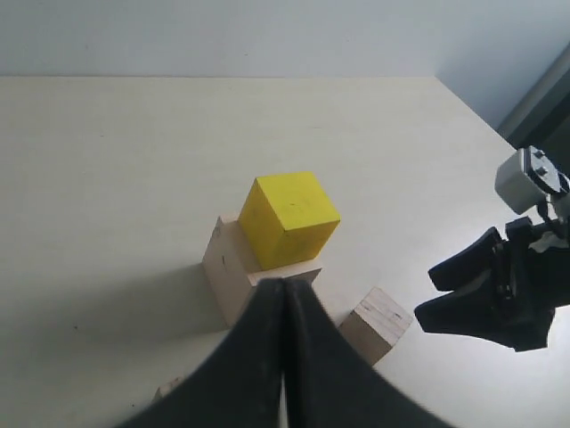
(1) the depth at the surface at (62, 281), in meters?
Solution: 0.403m
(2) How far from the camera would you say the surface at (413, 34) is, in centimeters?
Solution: 89.9cm
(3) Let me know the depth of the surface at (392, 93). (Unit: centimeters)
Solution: 91.8cm
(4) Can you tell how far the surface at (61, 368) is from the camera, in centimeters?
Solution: 35.4cm
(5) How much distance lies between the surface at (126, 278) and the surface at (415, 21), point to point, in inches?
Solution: 29.2in
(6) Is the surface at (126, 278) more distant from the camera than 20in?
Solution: no
